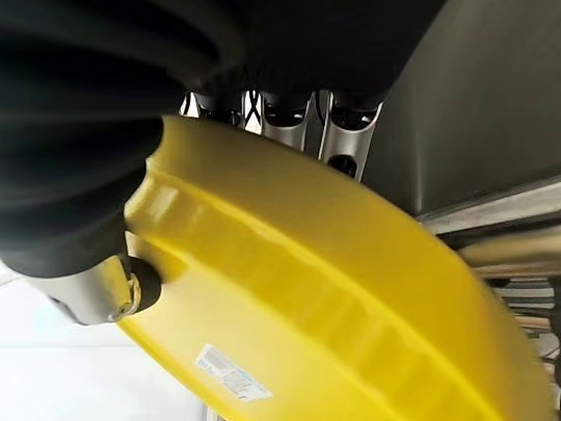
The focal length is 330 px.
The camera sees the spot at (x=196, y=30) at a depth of 50 mm.
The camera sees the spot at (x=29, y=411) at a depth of 332 mm.
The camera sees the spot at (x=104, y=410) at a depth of 357 mm.
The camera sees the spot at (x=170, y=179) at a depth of 87 mm.
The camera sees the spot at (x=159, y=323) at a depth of 144 mm.
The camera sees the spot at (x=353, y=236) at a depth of 86 mm.
